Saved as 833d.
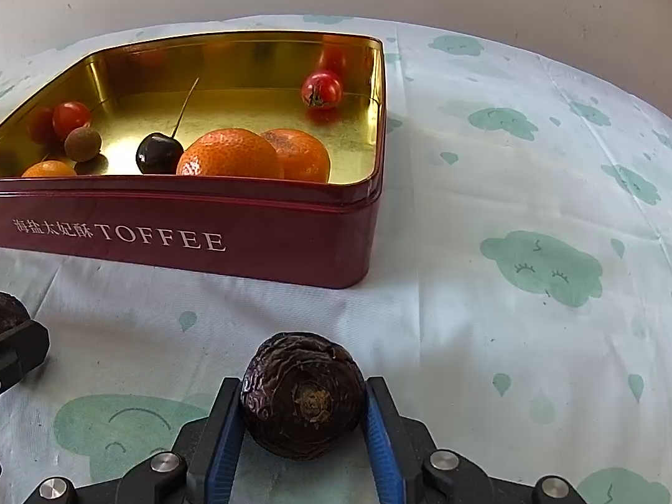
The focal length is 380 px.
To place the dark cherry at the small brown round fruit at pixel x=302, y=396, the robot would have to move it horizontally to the right in the image.
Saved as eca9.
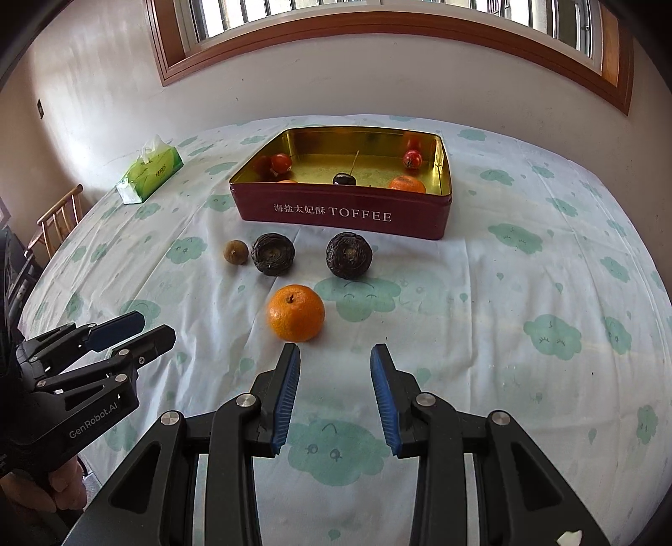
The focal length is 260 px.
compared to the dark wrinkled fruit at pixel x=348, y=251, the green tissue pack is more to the left in this shot.
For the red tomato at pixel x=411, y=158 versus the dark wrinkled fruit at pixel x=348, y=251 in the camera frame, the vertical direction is up.
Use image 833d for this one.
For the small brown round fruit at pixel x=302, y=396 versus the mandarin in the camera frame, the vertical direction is down.
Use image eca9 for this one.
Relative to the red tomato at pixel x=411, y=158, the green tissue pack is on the left in the image.
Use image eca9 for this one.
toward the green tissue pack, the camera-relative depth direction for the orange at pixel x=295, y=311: farther
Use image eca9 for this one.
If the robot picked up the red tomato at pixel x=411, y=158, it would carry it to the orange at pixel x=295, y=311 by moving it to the left in the frame.
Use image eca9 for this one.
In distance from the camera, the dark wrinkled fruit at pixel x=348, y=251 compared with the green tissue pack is closer.
